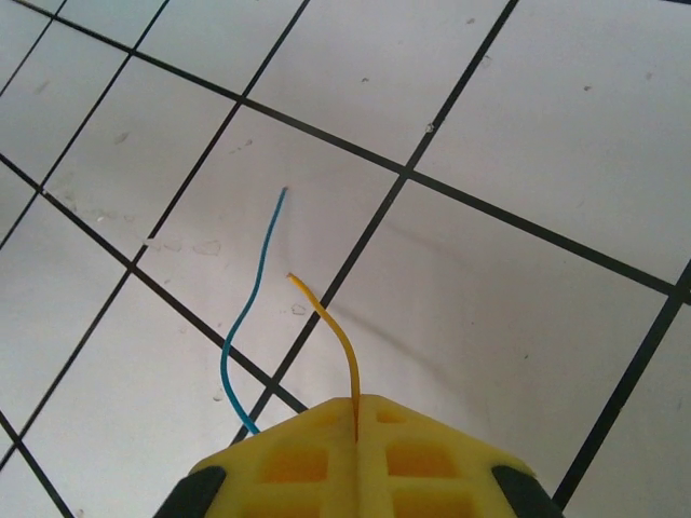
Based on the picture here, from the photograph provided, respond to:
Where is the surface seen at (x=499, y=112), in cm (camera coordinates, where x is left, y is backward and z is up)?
(-6.0, -16.5, 5.9)

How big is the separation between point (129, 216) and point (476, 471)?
214 mm

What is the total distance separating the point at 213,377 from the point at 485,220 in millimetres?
125

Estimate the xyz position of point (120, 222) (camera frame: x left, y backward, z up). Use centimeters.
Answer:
(11.7, -22.1, 2.1)

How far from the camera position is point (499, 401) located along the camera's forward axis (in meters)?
0.138

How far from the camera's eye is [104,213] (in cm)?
22.8

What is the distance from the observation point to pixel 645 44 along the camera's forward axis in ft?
0.500

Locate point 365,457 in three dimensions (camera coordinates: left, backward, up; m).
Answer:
(-0.003, -0.065, -0.030)

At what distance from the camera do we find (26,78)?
0.292 metres

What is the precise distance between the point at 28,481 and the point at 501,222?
0.238m

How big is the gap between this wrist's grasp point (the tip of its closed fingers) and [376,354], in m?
0.064

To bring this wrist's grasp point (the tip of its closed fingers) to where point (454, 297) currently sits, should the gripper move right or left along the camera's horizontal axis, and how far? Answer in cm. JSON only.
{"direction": "right", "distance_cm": 3.7}

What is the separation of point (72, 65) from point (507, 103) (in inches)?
10.80

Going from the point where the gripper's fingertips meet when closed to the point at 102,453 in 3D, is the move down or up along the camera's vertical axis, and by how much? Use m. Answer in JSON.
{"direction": "down", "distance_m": 0.050}

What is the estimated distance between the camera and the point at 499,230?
15.3cm

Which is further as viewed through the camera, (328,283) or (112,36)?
(112,36)

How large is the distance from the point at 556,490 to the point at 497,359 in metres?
0.041

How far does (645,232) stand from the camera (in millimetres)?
136

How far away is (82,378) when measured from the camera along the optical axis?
20.2cm

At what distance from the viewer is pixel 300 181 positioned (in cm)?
18.9

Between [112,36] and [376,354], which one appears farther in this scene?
[112,36]

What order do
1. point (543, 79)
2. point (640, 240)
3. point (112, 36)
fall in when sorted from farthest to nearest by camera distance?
point (112, 36), point (543, 79), point (640, 240)

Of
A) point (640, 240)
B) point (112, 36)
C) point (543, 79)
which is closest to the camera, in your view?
point (640, 240)

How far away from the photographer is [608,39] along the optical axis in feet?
0.516

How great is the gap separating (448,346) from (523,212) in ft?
0.180

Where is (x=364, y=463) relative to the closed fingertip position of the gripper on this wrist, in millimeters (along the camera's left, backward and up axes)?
(-1, 30, 5)

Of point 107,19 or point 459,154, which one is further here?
point 107,19
